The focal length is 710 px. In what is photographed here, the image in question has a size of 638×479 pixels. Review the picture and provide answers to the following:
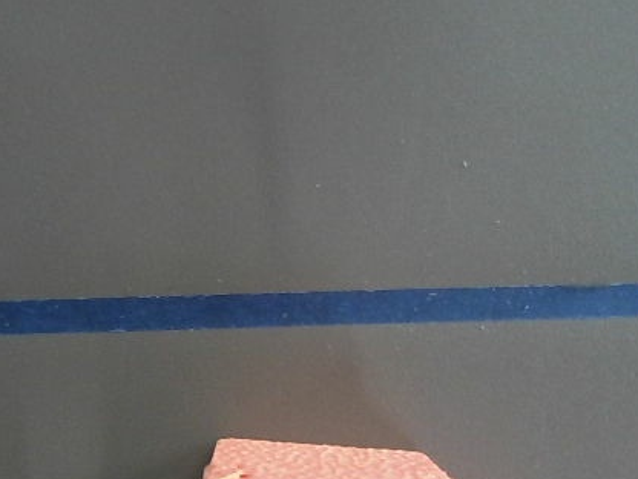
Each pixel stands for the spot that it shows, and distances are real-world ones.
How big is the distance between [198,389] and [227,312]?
0.077ft

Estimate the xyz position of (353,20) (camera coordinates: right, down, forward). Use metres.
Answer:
(0.010, -0.064, 0.214)

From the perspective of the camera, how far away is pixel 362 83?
0.697 feet

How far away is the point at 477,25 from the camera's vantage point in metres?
0.217

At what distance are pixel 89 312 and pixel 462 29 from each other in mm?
136

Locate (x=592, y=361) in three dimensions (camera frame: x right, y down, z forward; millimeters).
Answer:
(79, 35, 212)

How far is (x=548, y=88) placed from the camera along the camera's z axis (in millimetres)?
217

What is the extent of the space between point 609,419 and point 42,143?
0.182 metres

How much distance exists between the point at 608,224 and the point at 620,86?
4.1 cm

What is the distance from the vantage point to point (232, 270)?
0.204m

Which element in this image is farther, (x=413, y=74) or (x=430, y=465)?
(x=413, y=74)

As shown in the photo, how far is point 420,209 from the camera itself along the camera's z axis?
211mm

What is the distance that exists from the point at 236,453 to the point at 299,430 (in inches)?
0.93

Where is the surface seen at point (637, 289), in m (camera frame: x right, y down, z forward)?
(0.092, 0.015, 0.214)

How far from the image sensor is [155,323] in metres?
0.200

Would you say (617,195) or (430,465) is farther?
(617,195)

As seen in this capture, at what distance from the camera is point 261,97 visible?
0.209 m

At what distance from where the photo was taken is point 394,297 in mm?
208

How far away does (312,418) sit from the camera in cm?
20.3

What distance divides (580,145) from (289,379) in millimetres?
109
